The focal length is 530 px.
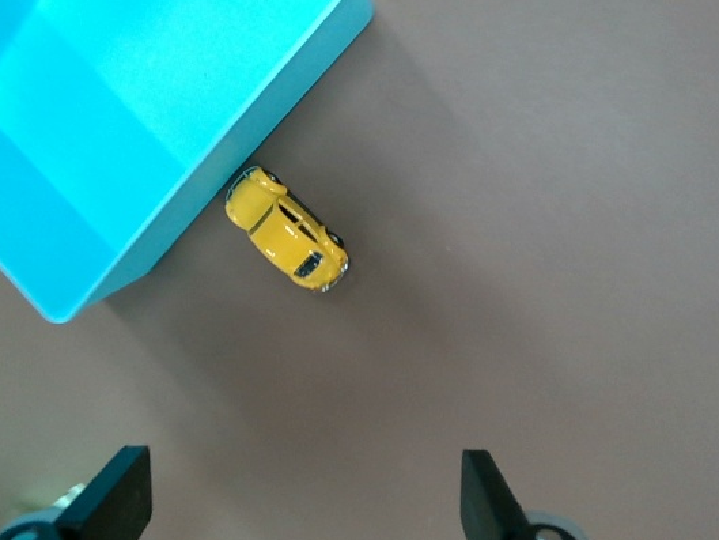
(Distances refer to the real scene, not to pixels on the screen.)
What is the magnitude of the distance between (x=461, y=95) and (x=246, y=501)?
0.41m

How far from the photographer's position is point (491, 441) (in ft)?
1.43

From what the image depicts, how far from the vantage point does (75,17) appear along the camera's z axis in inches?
16.59

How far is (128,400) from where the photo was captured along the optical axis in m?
0.50

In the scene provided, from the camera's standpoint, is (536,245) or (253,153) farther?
(253,153)

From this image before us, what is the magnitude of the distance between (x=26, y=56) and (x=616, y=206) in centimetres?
49.3

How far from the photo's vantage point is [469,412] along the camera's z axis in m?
0.43

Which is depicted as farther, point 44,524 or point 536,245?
point 536,245

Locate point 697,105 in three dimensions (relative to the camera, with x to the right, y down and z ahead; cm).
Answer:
(22.6, -11.0, 35.5)

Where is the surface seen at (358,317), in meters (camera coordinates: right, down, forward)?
(-0.001, 0.039, 0.436)

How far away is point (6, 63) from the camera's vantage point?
1.452 ft

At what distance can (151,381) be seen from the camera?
1.609ft

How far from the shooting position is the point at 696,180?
1.196 feet

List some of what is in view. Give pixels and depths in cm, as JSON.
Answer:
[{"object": "bin", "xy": [121, 91], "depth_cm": 42.9}, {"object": "car", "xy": [288, 230], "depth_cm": 39.1}]

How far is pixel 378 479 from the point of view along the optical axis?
46.5 centimetres

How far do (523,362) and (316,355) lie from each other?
0.17 meters

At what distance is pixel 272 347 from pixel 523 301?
212 millimetres

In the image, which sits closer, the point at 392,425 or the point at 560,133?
the point at 560,133
